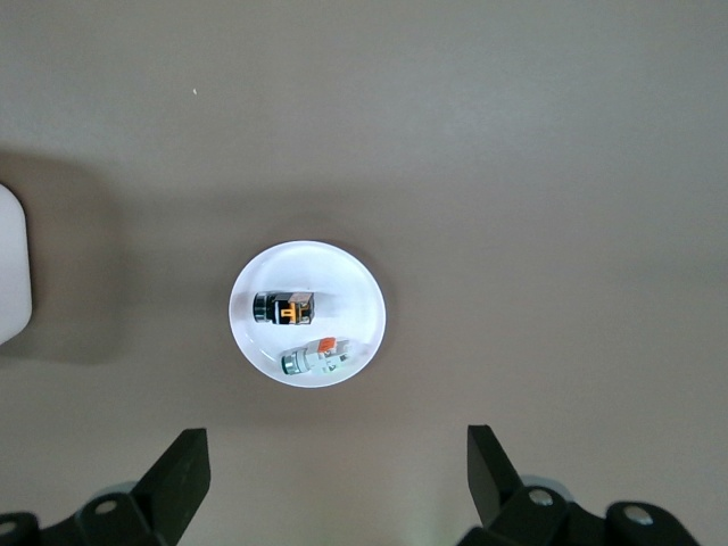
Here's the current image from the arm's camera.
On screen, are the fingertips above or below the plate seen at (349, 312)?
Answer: below
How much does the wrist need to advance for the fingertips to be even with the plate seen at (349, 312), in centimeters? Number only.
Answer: 36.6
